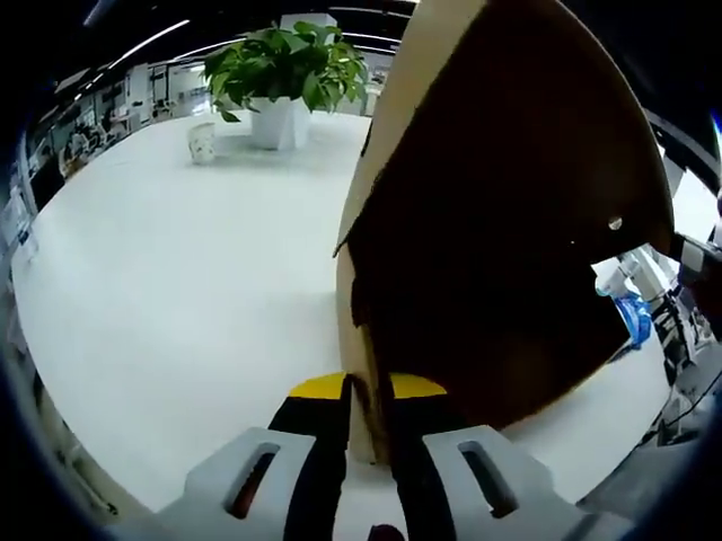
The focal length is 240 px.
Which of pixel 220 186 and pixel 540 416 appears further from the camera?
pixel 220 186

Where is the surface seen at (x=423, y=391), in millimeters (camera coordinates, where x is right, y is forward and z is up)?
(22, 86, -50)

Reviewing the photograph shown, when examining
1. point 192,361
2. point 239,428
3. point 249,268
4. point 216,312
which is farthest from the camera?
point 249,268

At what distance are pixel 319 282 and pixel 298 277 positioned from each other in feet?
0.072

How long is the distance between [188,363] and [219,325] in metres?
0.046

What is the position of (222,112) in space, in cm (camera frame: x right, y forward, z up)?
(-34.6, 39.1, 36.8)

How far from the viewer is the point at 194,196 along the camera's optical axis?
29.5 cm

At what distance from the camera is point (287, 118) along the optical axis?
0.401 meters

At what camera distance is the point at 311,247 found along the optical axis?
0.261 m

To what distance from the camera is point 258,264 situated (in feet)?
0.754

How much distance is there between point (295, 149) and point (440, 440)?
55.7 centimetres

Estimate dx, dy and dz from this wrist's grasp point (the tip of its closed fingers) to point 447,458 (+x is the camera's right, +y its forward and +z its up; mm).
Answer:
(24, -78, -1)

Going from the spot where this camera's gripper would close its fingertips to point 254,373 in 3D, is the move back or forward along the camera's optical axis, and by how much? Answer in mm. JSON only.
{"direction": "forward", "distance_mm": 30}

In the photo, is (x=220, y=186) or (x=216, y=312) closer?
(x=216, y=312)

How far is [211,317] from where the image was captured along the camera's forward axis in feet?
0.579

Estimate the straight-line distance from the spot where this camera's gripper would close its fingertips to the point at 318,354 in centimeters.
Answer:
6.8

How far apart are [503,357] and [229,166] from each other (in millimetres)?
528

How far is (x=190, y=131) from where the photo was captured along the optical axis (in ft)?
1.076

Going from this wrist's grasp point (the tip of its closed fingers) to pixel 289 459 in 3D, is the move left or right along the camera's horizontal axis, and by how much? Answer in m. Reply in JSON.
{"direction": "left", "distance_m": 0.019}

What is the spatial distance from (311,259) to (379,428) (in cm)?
19.5

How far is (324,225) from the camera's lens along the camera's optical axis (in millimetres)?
291

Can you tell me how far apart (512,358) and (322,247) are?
0.233 meters

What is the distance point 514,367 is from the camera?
0.588 feet

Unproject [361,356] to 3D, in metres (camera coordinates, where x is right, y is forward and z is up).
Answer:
(-0.004, 0.107, -0.042)

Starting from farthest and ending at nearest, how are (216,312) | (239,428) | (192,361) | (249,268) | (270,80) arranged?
(270,80)
(249,268)
(216,312)
(192,361)
(239,428)

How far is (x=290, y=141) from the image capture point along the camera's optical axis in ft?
1.484

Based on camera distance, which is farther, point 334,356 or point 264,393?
point 334,356
